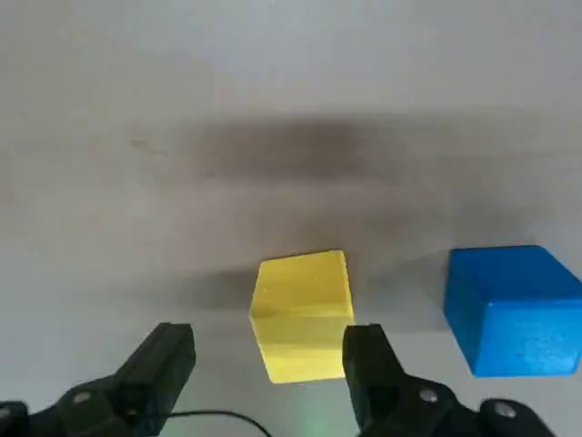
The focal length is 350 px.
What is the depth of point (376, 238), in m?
0.20
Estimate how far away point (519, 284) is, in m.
0.17
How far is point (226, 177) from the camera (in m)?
0.19
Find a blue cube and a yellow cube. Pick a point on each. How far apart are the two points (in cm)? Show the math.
Blue cube: at (510, 309), depth ≈ 15.8 cm
Yellow cube: at (302, 313), depth ≈ 16.2 cm
Gap in the image plane ≈ 9.4 cm
Depth gap = 16.2 - 15.8 = 0.4 cm
Distance = √(gap in the image plane² + depth gap²) = √(9.4² + 0.4²) = 9.4 cm
